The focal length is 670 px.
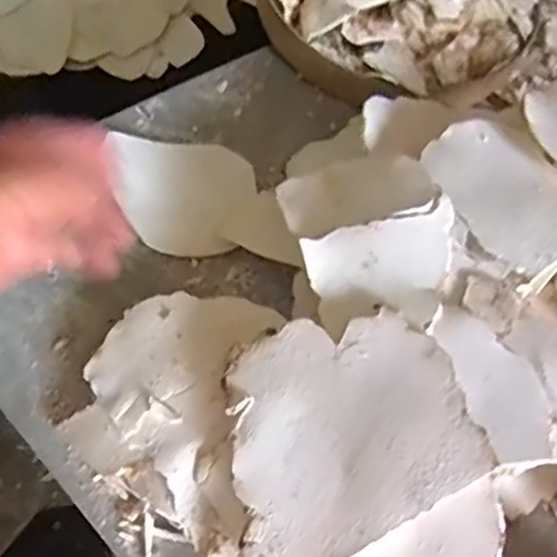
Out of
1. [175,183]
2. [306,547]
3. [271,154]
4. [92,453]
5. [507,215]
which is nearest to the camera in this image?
[306,547]

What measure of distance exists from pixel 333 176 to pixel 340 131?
0.149 meters

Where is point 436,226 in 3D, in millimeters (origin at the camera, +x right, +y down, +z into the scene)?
(113, -35, 503)

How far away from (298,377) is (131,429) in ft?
0.386

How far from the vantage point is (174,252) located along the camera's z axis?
1.820 feet

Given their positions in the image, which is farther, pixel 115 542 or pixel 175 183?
pixel 175 183

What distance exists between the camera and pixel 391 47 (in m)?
0.687

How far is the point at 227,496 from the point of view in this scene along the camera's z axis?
41.7 centimetres

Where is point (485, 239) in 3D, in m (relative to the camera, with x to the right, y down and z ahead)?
(0.151, -0.026, 0.514)

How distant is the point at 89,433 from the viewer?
43.7 centimetres

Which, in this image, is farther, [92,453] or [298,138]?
[298,138]

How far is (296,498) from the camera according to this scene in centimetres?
39.6

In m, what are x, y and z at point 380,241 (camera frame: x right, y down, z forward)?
(0.072, -0.024, 0.497)

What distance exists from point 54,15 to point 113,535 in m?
0.879

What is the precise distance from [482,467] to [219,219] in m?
0.298

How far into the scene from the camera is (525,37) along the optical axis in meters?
0.741

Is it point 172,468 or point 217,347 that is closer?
point 172,468

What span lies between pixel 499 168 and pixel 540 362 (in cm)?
17.4

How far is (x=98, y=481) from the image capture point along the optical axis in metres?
0.431

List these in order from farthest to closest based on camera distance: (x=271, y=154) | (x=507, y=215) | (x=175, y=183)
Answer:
(x=271, y=154), (x=175, y=183), (x=507, y=215)

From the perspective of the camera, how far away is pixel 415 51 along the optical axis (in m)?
0.707

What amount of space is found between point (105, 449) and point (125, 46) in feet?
2.630

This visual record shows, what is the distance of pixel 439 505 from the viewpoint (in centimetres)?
39.2
